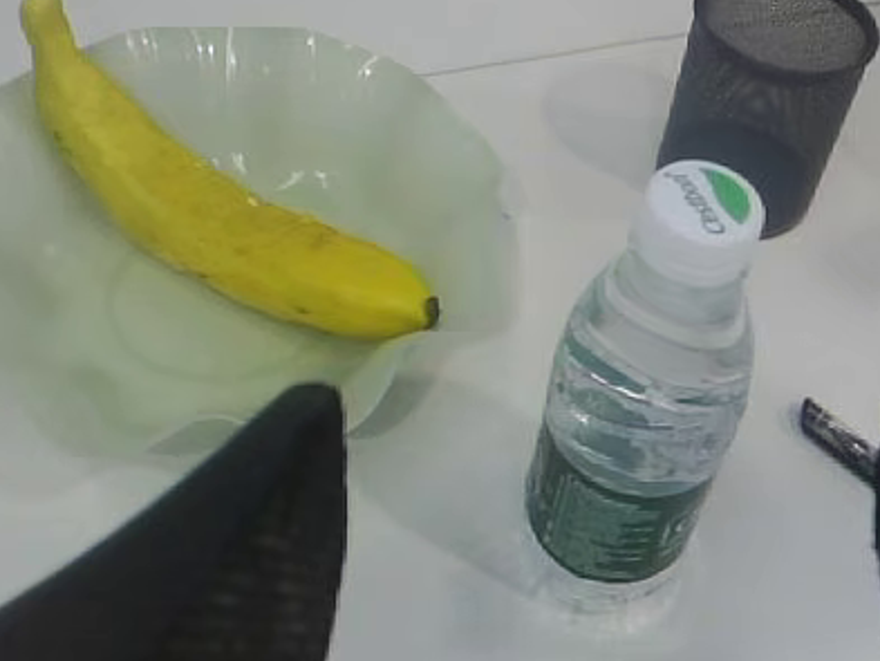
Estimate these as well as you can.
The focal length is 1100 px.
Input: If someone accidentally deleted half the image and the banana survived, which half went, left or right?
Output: Right
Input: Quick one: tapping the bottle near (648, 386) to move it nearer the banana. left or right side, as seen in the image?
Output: Right
